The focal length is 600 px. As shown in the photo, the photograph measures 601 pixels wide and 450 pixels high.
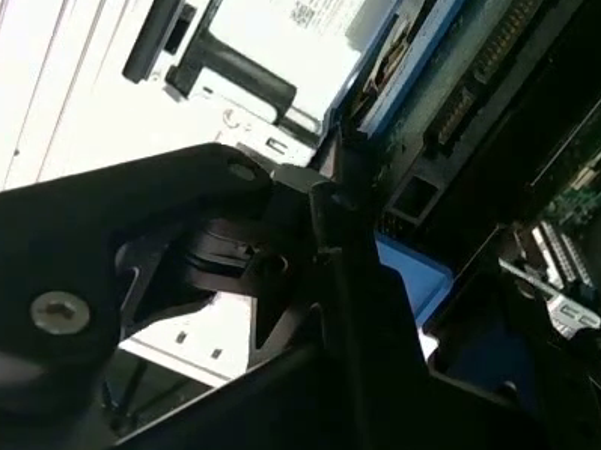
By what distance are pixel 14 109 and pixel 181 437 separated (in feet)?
1.69

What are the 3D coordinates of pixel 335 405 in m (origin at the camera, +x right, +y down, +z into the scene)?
(0.004, 0.023, 0.075)

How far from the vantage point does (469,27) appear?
0.12 metres

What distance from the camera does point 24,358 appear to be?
0.210 feet

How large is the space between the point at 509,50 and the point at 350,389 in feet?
0.23

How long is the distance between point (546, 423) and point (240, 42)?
0.848 ft

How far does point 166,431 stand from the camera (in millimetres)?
66

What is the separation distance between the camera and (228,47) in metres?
0.30

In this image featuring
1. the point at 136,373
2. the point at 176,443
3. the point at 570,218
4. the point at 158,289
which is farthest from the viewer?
the point at 136,373

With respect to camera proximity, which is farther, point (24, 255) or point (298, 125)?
point (298, 125)

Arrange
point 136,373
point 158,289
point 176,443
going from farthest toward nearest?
1. point 136,373
2. point 158,289
3. point 176,443

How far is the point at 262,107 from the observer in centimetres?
30.5

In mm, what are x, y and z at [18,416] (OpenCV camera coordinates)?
(-30, 21, 68)

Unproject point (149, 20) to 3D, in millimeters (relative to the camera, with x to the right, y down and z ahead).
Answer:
(-70, -96, 289)

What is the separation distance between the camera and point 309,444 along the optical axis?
7.1 centimetres

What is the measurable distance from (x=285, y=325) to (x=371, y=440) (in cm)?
3.9

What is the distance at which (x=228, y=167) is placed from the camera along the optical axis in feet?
0.36

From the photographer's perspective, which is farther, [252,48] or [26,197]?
[252,48]

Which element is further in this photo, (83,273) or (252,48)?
(252,48)

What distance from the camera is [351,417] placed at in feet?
0.23

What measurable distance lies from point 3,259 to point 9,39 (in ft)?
1.56

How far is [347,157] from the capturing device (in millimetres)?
142

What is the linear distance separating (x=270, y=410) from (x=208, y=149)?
5.4 cm
